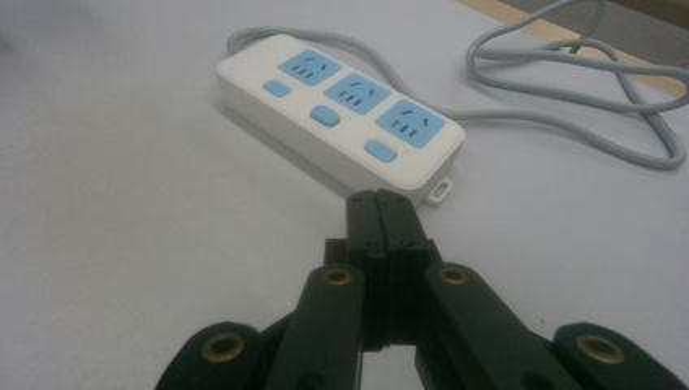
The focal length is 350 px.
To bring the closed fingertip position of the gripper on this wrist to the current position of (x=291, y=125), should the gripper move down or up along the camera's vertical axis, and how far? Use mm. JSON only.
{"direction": "up", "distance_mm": 51}

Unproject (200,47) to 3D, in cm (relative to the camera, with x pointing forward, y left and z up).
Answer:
(30.0, 12.2, 12.7)

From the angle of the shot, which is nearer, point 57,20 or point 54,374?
point 54,374

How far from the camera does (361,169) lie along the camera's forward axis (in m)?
0.20

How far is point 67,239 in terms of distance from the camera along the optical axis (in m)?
0.19

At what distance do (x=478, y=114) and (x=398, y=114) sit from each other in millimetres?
76

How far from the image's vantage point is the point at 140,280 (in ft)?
0.58

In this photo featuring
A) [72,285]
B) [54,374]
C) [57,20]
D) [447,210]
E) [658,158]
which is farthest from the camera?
[57,20]

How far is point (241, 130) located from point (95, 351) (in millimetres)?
150

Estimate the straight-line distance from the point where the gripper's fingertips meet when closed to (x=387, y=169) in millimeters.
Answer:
87

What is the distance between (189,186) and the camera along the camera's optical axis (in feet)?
0.70

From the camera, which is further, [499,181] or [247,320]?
[499,181]

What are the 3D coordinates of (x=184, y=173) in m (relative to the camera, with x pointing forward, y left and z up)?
(0.219, 0.099, 0.014)

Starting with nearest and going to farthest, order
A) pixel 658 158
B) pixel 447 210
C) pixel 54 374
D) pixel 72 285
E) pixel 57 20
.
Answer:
pixel 54 374 → pixel 72 285 → pixel 447 210 → pixel 658 158 → pixel 57 20

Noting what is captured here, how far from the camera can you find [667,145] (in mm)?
268

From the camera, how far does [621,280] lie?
0.650ft

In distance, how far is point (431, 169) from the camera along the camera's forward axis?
0.647 ft

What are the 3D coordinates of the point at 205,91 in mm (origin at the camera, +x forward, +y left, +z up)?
(267, 104, 79)

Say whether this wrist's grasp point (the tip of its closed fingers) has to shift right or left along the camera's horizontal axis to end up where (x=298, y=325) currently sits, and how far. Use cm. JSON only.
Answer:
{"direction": "left", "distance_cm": 1.7}

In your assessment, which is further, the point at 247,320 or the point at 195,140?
the point at 195,140

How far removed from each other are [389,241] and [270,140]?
6.85 inches

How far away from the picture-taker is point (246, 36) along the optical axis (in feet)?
1.01

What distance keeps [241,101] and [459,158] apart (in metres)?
0.15

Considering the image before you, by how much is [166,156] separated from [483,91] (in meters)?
0.25

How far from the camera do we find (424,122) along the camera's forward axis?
220 millimetres

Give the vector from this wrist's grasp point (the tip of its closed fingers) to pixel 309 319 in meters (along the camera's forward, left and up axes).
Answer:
(-0.052, 0.015, -0.013)

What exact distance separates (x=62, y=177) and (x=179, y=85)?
10.4cm
